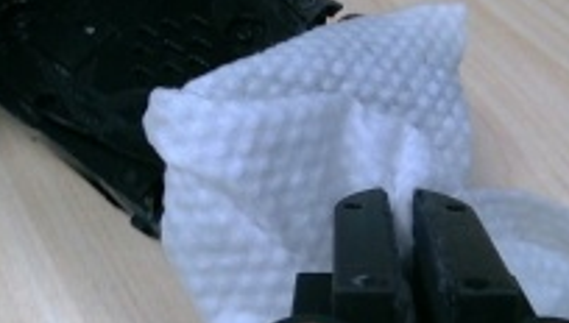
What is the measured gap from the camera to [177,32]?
156 mm

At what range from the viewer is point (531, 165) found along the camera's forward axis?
5.94 inches

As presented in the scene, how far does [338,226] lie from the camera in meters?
0.09

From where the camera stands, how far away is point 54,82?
0.497 ft

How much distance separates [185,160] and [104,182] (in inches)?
1.88

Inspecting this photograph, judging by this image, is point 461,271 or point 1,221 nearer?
point 461,271

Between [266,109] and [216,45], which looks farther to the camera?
[216,45]

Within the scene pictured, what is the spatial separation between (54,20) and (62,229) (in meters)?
0.05

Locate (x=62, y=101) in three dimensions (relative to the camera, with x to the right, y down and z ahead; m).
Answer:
(-0.052, -0.014, 0.149)

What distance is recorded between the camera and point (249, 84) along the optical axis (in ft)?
0.37

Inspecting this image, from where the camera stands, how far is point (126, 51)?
154 millimetres

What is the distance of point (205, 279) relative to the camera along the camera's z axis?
0.10 metres

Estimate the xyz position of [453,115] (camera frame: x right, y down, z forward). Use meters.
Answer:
(0.035, -0.009, 0.124)

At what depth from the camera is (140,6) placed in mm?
160

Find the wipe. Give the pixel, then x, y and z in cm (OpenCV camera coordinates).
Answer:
[333,157], at (0.8, -0.1, 10.2)

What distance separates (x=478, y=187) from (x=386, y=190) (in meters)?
0.06

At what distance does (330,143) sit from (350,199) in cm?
1.1

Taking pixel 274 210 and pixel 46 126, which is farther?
pixel 46 126
